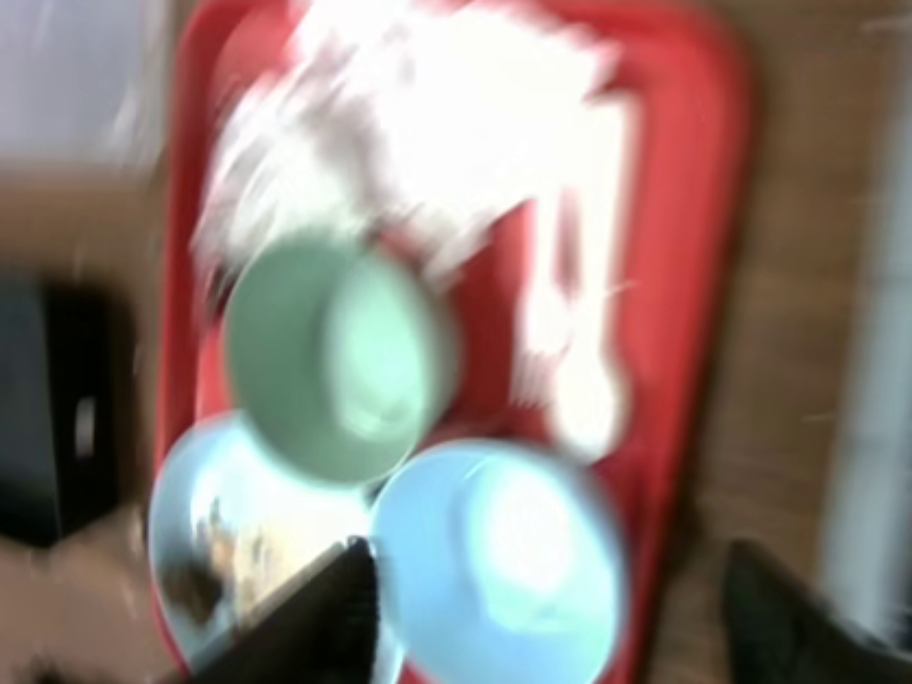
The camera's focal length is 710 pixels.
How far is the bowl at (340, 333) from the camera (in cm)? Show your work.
Real span ≈ 11.6 cm
Edges: (248, 267), (420, 438)
Span in the image = √((420 - 248)² + (438 - 267)²) = 243 px
Depth = focal length × real span / span in the image = 710 × 11.6 / 243 = 33.9 cm
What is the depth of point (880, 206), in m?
0.263
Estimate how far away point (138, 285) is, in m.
0.435
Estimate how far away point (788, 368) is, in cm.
28.3
